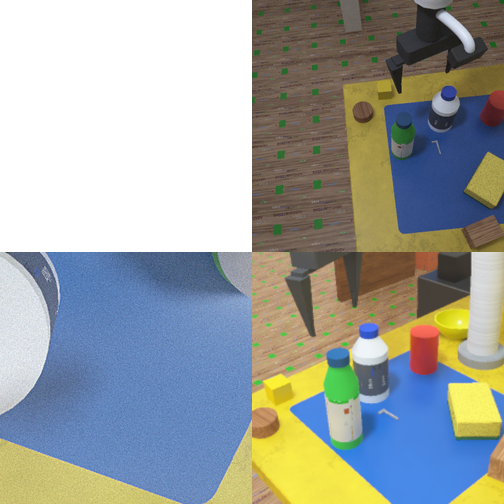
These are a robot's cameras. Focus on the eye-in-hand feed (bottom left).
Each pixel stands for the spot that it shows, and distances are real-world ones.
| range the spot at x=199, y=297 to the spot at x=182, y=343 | 0.022 meters. |
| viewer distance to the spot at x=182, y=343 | 0.299 meters. |
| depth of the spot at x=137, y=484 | 0.317 meters. |
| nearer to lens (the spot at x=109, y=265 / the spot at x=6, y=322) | The spot at x=6, y=322. |
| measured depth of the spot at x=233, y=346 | 0.301 meters. |
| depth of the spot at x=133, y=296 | 0.292 meters. |
